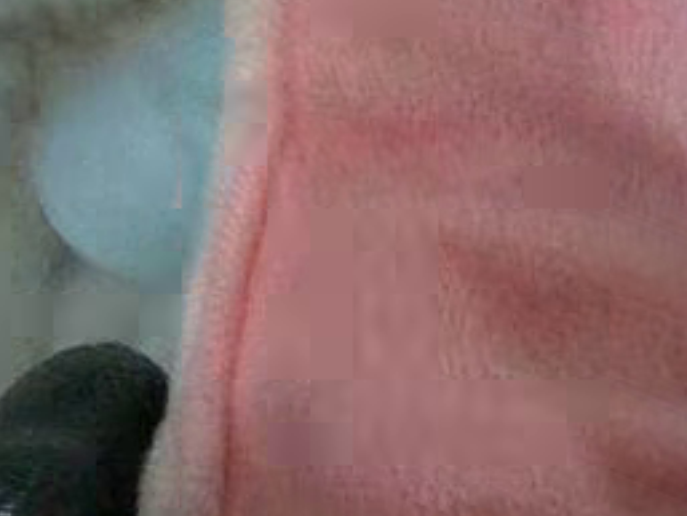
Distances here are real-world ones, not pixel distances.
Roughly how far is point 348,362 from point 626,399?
23 mm

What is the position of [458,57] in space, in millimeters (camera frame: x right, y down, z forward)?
(10, -16, 90)

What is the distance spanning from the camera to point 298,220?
3.40 inches

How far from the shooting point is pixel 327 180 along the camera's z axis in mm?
88

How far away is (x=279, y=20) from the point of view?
9.2cm

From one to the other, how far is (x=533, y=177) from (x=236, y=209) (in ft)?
0.08

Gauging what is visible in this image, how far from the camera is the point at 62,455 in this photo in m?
0.08

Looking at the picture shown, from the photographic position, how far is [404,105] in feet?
0.29

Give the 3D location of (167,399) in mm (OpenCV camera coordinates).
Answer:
(-14, 12, 90)

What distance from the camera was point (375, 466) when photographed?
7.8 centimetres

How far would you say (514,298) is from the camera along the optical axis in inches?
3.29

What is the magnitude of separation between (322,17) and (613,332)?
1.41 inches

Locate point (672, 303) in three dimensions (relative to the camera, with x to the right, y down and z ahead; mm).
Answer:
(27, 4, 87)

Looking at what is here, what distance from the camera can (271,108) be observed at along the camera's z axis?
0.09m

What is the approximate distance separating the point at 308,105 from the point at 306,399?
0.03 metres

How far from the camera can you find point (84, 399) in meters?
0.09

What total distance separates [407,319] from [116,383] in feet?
0.08

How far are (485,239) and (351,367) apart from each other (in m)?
0.01
